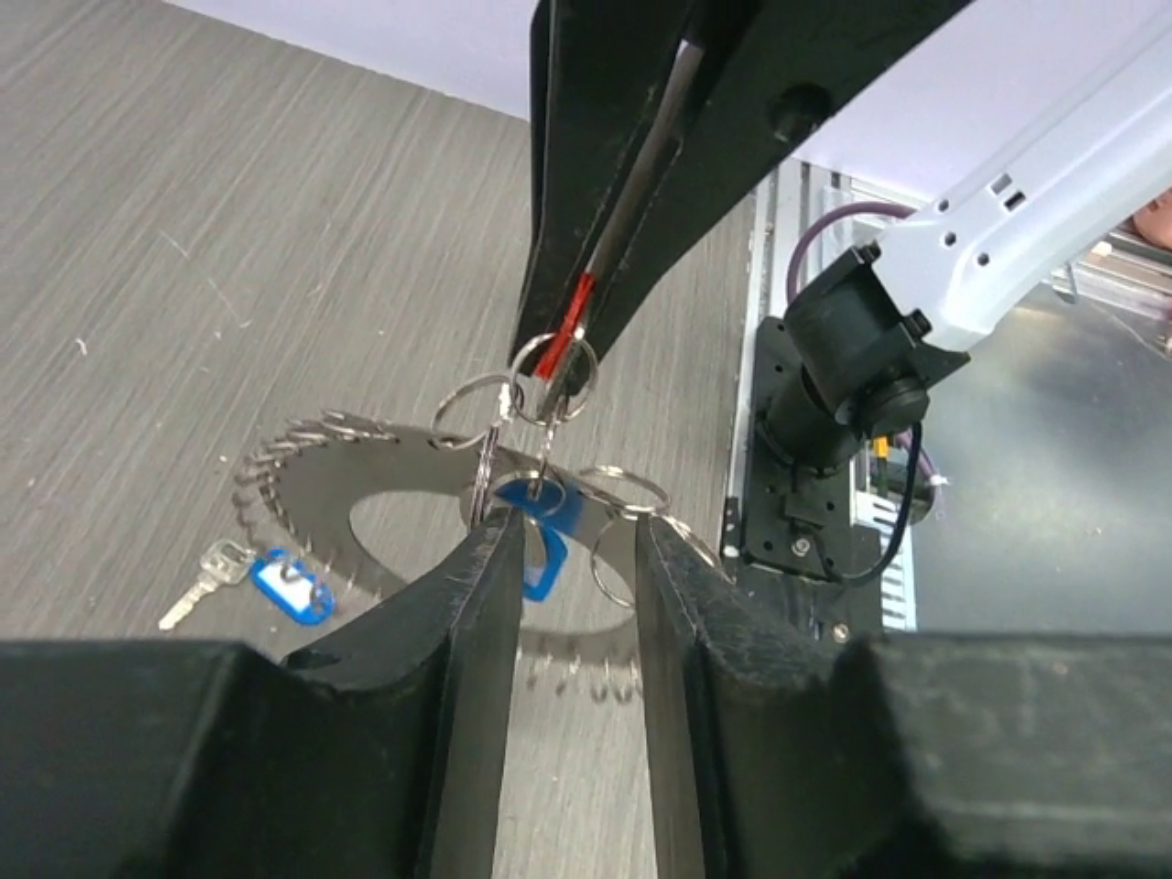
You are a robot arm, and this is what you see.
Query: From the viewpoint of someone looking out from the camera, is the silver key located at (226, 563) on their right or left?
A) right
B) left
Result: B
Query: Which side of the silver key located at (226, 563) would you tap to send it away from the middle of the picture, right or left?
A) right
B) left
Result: A
